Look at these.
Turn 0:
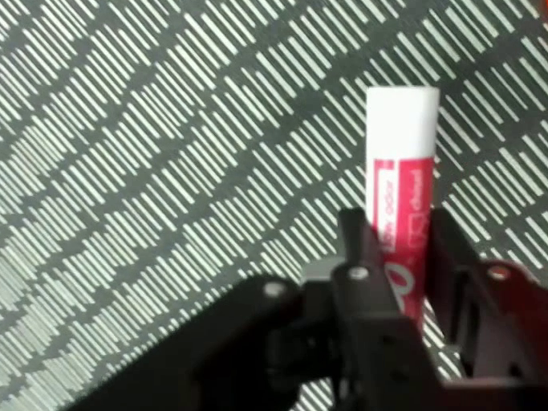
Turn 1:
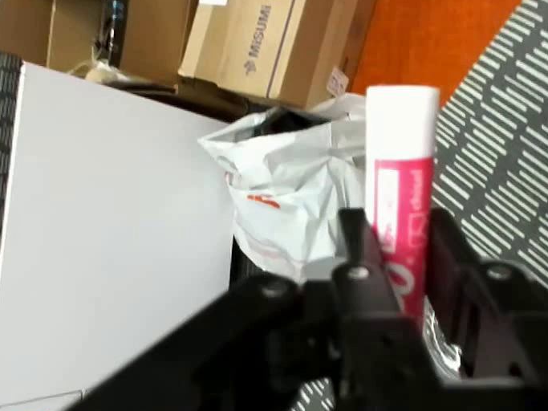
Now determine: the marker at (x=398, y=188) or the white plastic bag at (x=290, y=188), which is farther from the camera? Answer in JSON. {"answer": "white plastic bag"}
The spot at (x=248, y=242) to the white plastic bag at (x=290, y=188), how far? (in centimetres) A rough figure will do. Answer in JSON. {"answer_cm": 19}
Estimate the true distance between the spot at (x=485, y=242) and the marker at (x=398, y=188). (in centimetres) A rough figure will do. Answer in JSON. {"answer_cm": 24}
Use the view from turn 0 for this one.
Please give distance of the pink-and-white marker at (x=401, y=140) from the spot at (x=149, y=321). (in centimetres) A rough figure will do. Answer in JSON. {"answer_cm": 25}
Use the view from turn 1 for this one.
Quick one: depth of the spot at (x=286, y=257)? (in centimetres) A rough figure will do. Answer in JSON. {"answer_cm": 99}
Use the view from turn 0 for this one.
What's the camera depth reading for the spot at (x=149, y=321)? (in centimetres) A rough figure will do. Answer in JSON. {"answer_cm": 36}
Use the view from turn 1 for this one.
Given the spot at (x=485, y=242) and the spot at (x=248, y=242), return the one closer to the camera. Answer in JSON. {"answer": "spot at (x=485, y=242)"}
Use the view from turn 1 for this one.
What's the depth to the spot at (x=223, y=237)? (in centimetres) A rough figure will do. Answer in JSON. {"answer_cm": 111}
